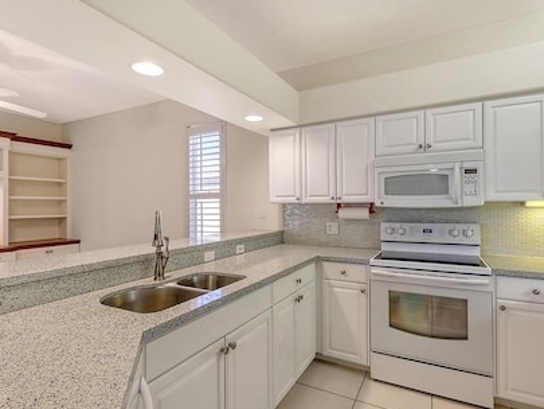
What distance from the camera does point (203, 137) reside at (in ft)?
12.3

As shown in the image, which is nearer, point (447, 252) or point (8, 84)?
point (447, 252)

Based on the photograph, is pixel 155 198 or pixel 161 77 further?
pixel 155 198

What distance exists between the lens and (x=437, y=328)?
216 centimetres

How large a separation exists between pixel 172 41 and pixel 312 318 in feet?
6.97

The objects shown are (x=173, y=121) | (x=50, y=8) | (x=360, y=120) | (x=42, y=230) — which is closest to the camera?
(x=50, y=8)

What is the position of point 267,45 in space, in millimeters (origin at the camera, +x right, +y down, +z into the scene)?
(-34, -1388, 2716)

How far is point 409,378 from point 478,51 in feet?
8.34

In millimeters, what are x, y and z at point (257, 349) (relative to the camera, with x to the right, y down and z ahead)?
(-82, 804, 1730)

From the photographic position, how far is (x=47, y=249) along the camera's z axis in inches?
179

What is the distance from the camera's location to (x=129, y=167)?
14.3 ft

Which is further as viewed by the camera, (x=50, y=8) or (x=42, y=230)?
(x=42, y=230)

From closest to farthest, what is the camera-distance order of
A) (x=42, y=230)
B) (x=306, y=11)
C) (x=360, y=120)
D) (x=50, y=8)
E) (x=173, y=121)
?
(x=50, y=8) < (x=306, y=11) < (x=360, y=120) < (x=173, y=121) < (x=42, y=230)

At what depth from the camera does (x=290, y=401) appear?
216 cm

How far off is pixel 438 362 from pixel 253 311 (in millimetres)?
1419

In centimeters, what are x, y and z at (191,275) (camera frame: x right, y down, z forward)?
(-50, 44, 193)

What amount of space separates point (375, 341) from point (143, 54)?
242 cm

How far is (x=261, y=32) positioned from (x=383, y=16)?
94cm

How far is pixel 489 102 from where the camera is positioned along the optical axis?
2.26 m

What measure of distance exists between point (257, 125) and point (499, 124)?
1.92m

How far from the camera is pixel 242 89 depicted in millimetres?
2083

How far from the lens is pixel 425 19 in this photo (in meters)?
2.35

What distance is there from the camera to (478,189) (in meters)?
2.20
